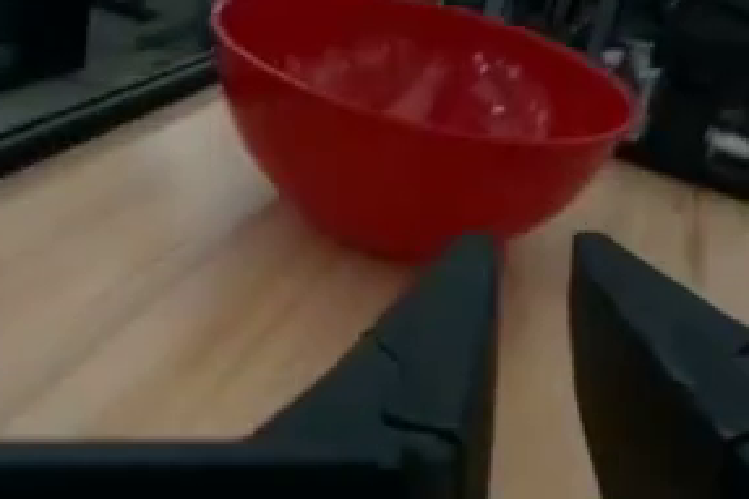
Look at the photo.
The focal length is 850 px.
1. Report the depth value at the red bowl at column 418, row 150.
About 40.7 centimetres from the camera.
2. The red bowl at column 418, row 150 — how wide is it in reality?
Close to 19.6 centimetres.
